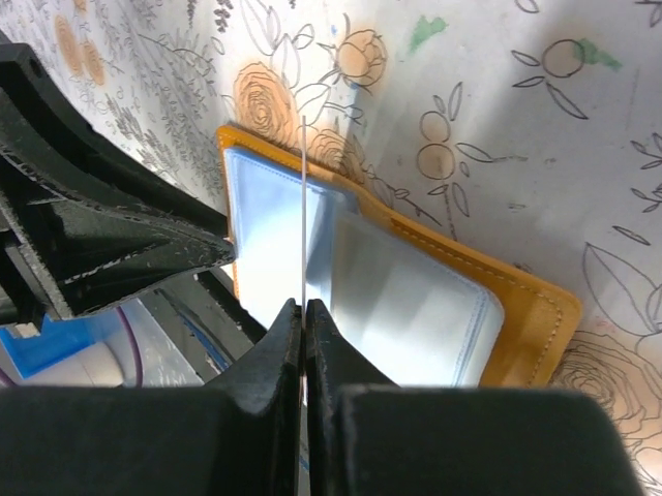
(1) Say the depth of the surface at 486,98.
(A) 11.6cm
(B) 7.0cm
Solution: A
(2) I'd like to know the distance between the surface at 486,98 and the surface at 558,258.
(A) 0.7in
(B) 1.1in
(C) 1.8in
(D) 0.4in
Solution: C
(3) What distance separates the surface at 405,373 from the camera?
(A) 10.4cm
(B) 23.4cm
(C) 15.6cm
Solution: C
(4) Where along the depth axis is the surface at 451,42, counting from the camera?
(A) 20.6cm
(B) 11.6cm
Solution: B
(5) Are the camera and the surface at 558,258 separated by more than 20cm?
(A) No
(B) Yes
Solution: A
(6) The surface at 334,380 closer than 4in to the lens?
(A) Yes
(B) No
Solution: A
